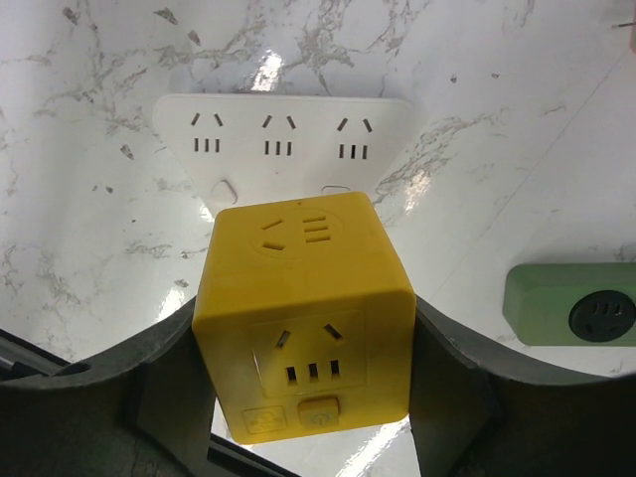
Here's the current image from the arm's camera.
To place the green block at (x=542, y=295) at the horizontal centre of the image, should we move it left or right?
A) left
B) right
A) left
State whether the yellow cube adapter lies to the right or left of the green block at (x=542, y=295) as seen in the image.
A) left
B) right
A) left
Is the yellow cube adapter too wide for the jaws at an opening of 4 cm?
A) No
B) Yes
B) Yes
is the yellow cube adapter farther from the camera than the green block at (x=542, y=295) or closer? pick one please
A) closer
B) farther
A) closer
